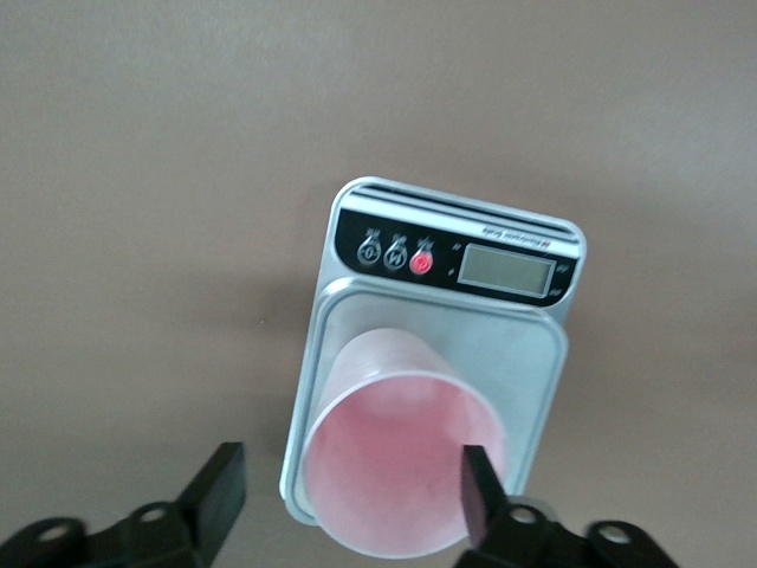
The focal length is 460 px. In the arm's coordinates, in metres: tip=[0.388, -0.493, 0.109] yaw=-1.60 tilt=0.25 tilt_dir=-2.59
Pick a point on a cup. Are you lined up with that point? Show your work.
Cup: at (396, 408)
Spot straight below the gripper: (340, 364)
Error right in the image ≈ 0.031 m
Error up in the image ≈ -0.035 m
Image right, in the arm's axes = (cos(yaw), sin(yaw)) = (cos(-1.60), sin(-1.60)) = (-0.029, -1.000)
Image up, in the arm's axes = (-sin(yaw), cos(yaw)) = (1.000, -0.029)
Move = error right · image right + error up · image up = 0.031 · (-0.029, -1.000) + (-0.035) · (1.000, -0.029) = (-0.036, -0.030) m
Target = tip + move = (0.388, -0.493) + (-0.036, -0.030) = (0.352, -0.523) m
Distance to move = √((-0.036)² + (-0.030)²) = 0.047 m
Lined up (within 0.02 m)? 0.047 ≥ 0.02, so no
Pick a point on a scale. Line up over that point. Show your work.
Scale: at (525, 348)
Spot straight below the gripper: (340, 364)
Error right in the image ≈ 0.104 m
Error up in the image ≈ -0.002 m
Image right, in the arm's axes = (cos(yaw), sin(yaw)) = (cos(-1.60), sin(-1.60)) = (-0.029, -1.000)
Image up, in the arm's axes = (-sin(yaw), cos(yaw)) = (1.000, -0.029)
Move = error right · image right + error up · image up = 0.104 · (-0.029, -1.000) + (-0.002) · (1.000, -0.029) = (-0.005, -0.104) m
Target = tip + move = (0.388, -0.493) + (-0.005, -0.104) = (0.383, -0.597) m
Distance to move = √((-0.005)² + (-0.104)²) = 0.104 m
Lined up to begin with (within 0.02 m)? 0.104 ≥ 0.02, so no
